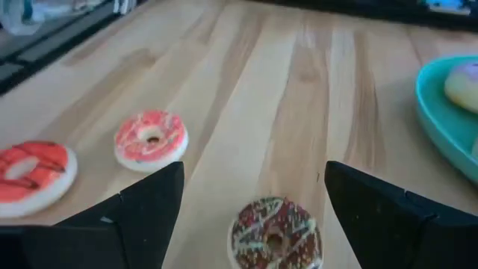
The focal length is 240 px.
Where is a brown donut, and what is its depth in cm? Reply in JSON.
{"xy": [274, 235], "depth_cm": 12.2}
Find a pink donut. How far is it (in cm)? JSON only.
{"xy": [151, 139], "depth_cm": 16.5}
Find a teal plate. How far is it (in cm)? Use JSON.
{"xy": [449, 122], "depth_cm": 19.9}
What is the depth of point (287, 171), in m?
0.168
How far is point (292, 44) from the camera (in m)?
0.291
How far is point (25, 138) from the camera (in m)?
0.178
